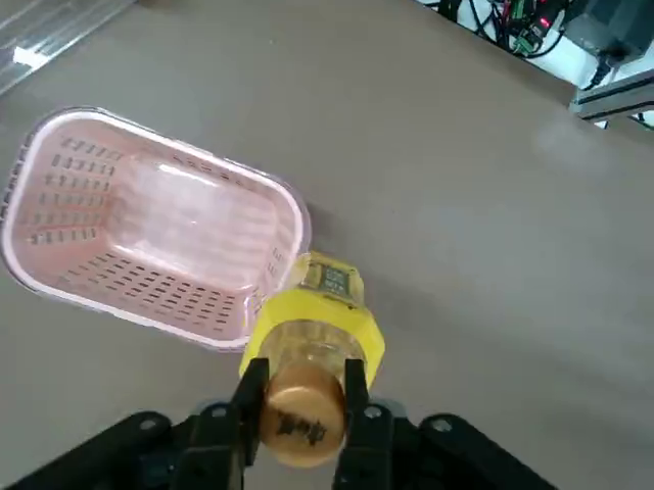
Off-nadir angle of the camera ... 10°
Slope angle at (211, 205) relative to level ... 1°
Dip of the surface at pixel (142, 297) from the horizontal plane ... 87°
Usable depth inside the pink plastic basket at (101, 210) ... 6.7 inches
